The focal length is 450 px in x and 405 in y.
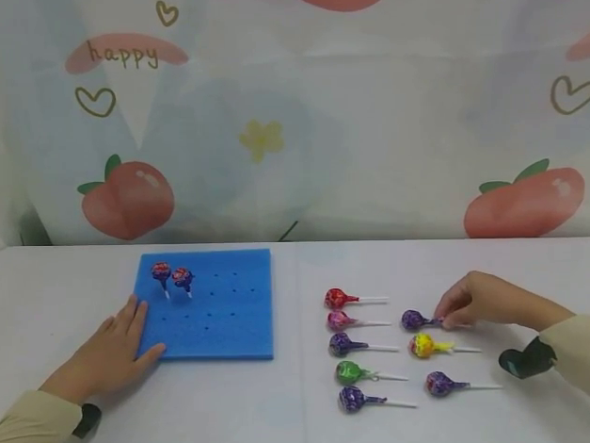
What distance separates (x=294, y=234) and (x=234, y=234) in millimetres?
104

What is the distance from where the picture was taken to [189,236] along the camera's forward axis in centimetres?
80.2

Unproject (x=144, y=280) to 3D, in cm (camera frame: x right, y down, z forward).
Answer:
(-20.9, 9.2, 60.7)

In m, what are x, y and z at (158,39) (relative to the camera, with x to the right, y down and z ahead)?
(-0.170, -0.251, 0.556)

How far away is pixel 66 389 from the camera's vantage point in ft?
1.353

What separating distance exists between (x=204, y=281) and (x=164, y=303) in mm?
64

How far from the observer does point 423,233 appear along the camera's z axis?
0.739 meters

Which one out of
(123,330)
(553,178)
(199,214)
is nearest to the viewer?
(123,330)

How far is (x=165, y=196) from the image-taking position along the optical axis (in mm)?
743

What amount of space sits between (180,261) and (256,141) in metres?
0.219

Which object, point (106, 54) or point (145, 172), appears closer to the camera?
point (106, 54)

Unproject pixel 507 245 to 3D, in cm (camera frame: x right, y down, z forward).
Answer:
(30.7, 4.0, 71.5)

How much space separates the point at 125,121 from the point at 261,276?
1.044 feet

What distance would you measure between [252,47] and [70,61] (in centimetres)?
24.2

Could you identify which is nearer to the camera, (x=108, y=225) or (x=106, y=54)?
(x=106, y=54)

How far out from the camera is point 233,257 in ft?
2.163

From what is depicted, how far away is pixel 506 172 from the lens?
653 mm

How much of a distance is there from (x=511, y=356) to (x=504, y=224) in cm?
27.8

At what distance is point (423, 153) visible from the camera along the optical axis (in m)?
0.639

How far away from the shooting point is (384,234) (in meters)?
0.751

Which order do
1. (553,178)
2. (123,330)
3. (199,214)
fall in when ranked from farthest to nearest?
(199,214)
(553,178)
(123,330)

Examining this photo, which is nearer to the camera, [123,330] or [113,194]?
[123,330]

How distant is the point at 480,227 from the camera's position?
719 millimetres
